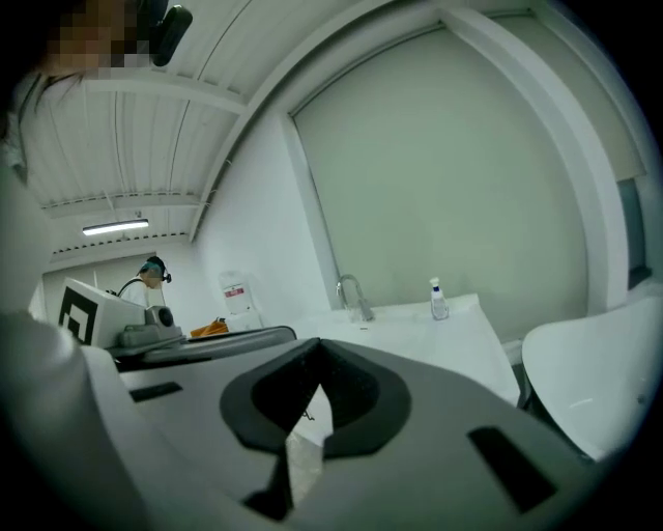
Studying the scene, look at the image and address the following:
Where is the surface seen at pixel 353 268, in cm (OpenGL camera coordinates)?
(16.7, -2.0, -101.0)

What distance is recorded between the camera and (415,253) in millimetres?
773

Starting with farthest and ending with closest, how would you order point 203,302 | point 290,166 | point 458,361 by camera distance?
1. point 203,302
2. point 290,166
3. point 458,361

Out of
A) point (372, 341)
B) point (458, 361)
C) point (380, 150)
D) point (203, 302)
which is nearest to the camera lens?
point (458, 361)

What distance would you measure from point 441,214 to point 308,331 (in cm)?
96.9

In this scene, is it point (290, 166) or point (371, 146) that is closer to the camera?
point (371, 146)

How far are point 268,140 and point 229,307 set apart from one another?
1678 mm

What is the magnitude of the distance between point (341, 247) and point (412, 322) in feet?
2.081

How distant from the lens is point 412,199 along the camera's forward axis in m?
0.739

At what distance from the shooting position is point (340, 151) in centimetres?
93.4

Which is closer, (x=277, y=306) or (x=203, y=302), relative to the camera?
(x=277, y=306)

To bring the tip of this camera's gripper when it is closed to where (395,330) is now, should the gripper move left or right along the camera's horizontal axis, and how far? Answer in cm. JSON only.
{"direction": "right", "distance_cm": 29.2}

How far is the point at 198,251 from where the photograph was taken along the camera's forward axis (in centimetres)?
325.4

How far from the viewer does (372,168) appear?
835mm

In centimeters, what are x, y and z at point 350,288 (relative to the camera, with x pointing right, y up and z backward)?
(15.2, -16.1, -104.4)

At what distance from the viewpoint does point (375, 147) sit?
797 mm

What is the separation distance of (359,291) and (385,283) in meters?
0.238

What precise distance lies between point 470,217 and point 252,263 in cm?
174.0

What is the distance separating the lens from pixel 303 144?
1.105 metres

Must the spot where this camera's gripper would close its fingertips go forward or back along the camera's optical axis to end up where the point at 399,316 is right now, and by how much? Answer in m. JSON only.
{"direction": "forward", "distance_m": 0.566}

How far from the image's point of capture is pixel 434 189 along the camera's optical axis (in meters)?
0.665

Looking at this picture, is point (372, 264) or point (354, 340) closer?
point (354, 340)

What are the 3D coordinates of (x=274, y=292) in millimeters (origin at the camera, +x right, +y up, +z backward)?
(-480, -248, -1334)

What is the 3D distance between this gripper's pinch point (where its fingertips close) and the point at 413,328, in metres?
0.616

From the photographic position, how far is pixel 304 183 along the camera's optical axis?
41.01 inches

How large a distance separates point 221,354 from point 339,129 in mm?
1319

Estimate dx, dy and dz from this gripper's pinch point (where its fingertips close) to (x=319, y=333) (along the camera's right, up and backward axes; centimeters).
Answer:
(-4.0, -32.6, -71.8)
